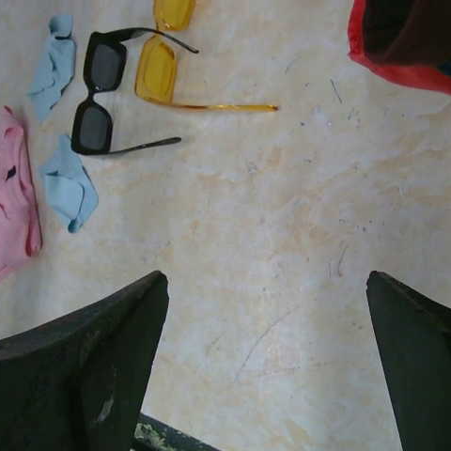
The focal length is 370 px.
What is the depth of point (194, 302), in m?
0.370
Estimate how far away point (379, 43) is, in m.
0.107
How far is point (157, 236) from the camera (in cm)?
40.5
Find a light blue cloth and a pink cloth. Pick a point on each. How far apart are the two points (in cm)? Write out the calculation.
Light blue cloth: pixel (70, 194), depth ≈ 48.8 cm
Pink cloth: pixel (8, 220), depth ≈ 54.3 cm
Gap across the image ≈ 13.0 cm
Depth gap = 54.3 − 48.8 = 5.5 cm
Straight-line distance = √(gap across the image² + depth gap²) = √(13.0² + 5.5²) = 14.1 cm
